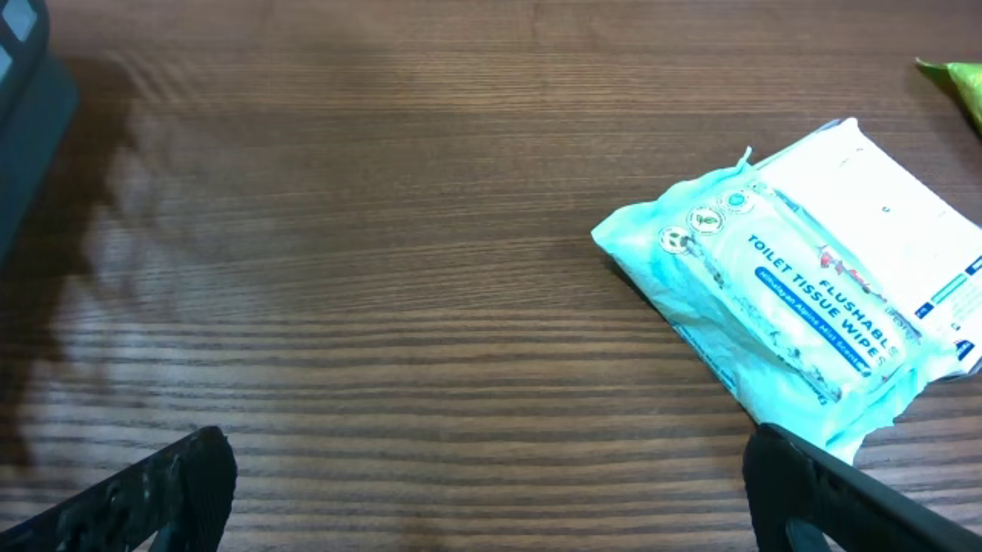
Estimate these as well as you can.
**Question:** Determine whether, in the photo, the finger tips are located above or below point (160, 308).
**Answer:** Below

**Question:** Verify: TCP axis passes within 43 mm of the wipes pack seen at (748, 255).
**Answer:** Nope

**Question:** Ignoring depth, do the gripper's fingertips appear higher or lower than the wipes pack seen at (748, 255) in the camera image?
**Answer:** Lower

